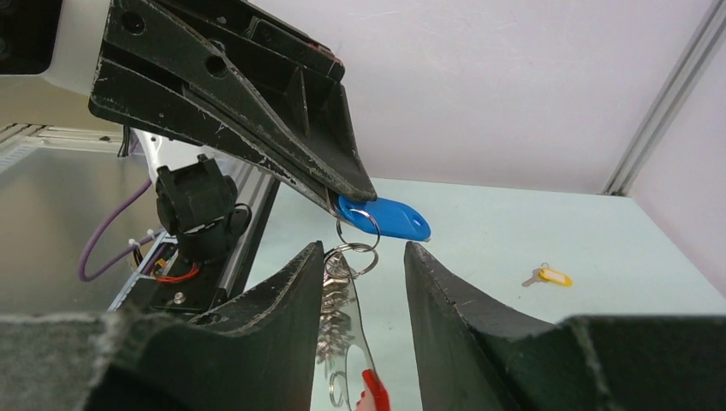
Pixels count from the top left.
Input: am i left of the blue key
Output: Yes.
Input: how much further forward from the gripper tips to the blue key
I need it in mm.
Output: 8 mm.
